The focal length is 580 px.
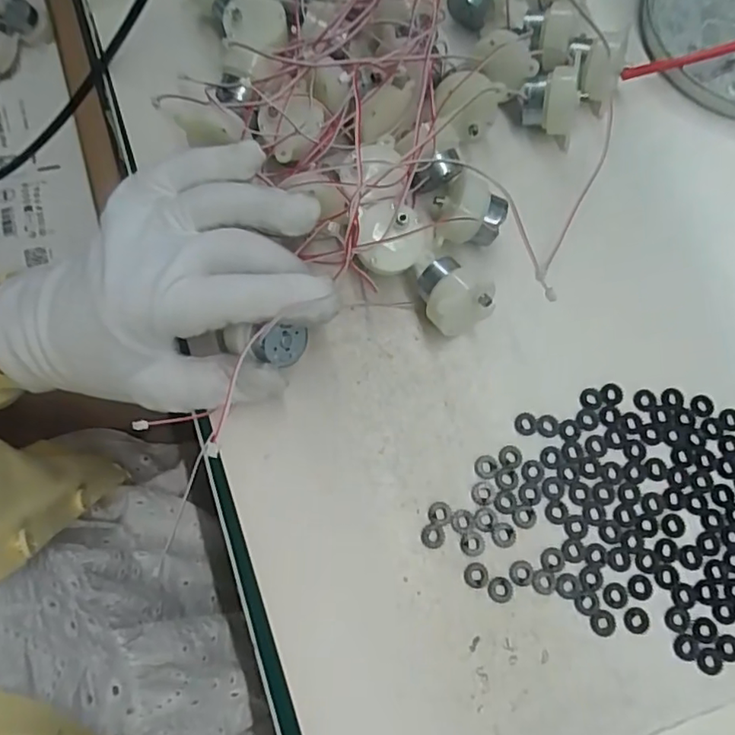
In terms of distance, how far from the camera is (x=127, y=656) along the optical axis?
283 mm

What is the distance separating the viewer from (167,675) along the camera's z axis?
29.6 cm

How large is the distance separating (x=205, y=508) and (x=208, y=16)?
0.992 ft

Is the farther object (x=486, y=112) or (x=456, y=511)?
(x=486, y=112)

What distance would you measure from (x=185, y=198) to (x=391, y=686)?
0.23 metres

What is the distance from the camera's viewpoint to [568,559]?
10.17 inches

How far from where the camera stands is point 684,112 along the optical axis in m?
0.31

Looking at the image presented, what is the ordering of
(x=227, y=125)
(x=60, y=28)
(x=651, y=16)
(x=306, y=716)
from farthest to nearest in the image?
1. (x=60, y=28)
2. (x=651, y=16)
3. (x=227, y=125)
4. (x=306, y=716)

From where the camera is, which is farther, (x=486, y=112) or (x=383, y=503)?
(x=486, y=112)

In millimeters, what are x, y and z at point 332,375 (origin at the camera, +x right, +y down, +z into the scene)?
(-17, 4, 274)

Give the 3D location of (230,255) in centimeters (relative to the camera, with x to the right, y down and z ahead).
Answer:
(-5.9, -4.8, 25.0)

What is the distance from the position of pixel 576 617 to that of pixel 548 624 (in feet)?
0.04

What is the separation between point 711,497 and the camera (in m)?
0.27

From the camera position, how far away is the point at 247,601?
0.842 feet

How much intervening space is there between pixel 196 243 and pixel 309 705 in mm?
201

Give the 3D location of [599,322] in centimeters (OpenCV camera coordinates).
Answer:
(11.4, -2.2, 28.6)

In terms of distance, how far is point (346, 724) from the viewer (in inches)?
9.48

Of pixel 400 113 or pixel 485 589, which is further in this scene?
pixel 400 113

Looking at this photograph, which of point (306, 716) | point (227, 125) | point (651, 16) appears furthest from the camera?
point (651, 16)

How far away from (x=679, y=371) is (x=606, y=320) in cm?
4.2

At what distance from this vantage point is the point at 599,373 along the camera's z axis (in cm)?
28.0

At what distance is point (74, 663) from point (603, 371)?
0.27m

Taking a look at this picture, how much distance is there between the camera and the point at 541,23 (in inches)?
12.01
